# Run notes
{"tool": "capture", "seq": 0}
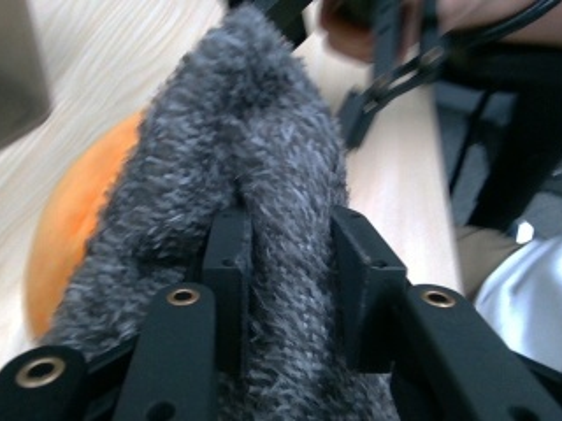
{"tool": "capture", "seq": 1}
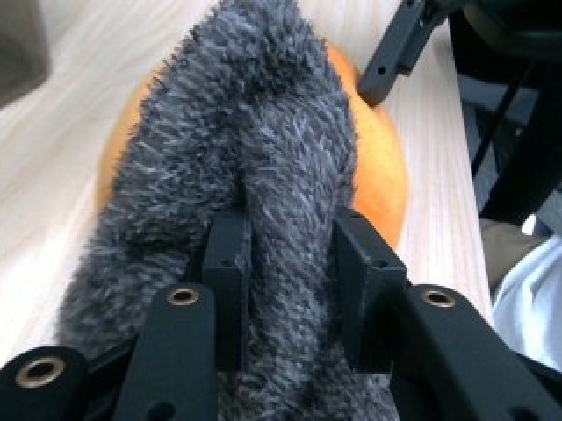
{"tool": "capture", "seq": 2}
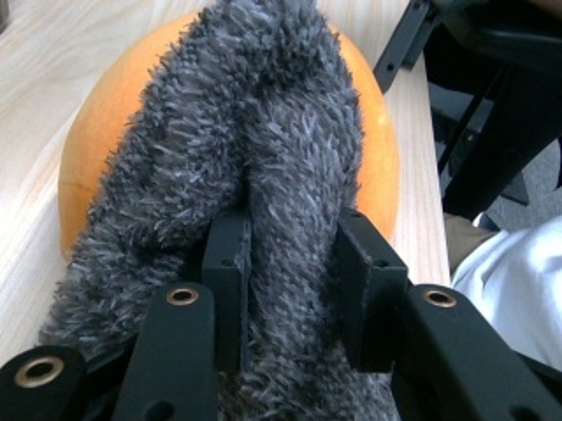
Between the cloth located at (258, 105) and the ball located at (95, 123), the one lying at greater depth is the ball.
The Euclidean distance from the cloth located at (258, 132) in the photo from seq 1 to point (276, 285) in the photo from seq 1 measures 35 millimeters.
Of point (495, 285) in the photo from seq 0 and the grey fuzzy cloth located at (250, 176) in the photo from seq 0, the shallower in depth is the grey fuzzy cloth located at (250, 176) in the photo from seq 0.
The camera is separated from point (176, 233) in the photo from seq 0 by 91 millimeters.
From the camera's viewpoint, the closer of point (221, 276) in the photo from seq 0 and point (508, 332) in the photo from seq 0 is point (221, 276) in the photo from seq 0.
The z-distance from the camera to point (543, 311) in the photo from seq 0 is 300 millimeters.
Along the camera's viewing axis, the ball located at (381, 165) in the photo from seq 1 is 133 millimeters out.
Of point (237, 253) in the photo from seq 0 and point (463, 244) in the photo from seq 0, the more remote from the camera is point (463, 244) in the photo from seq 0.
